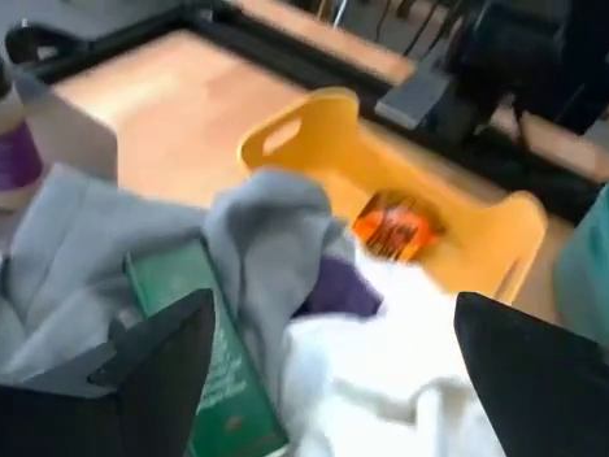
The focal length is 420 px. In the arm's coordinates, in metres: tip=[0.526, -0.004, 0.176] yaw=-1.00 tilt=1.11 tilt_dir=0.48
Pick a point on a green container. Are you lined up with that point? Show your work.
Green container: at (238, 435)
Going straight down, the gripper lands at: (280, 408)
Offset right in the image ≈ -0.017 m
Offset up in the image ≈ -0.019 m
Image right, in the arm's axes = (cos(yaw), sin(yaw)) = (cos(-1.00), sin(-1.00)) = (0.540, -0.841)
Image up, in the arm's axes = (-sin(yaw), cos(yaw)) = (0.841, 0.540)
Move = offset right × image right + offset up × image up = -0.017 × (0.540, -0.841) + (-0.019) × (0.841, 0.540) = (-0.025, 0.004) m
Target = tip + move = (0.526, -0.004) + (-0.025, 0.004) = (0.501, 0.000) m
Length of the move = √((-0.025)² + 0.004²) = 0.025 m
Lined up (within 0.02 m)? 0.025 ≥ 0.02, so no
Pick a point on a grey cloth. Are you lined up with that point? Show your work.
Grey cloth: at (53, 292)
Going straight down, the gripper lands at: (280, 408)
Offset right in the image ≈ -0.086 m
Offset up in the image ≈ 0.027 m
Image right, in the arm's axes = (cos(yaw), sin(yaw)) = (cos(-1.00), sin(-1.00)) = (0.540, -0.841)
Image up, in the arm's axes = (-sin(yaw), cos(yaw)) = (0.841, 0.540)
Move = offset right × image right + offset up × image up = -0.086 × (0.540, -0.841) + 0.027 × (0.841, 0.540) = (-0.024, 0.087) m
Target = tip + move = (0.526, -0.004) + (-0.024, 0.087) = (0.502, 0.083) m
Length of the move = √((-0.024)² + 0.087²) = 0.090 m
Lined up (within 0.02 m)? 0.090 ≥ 0.02, so no
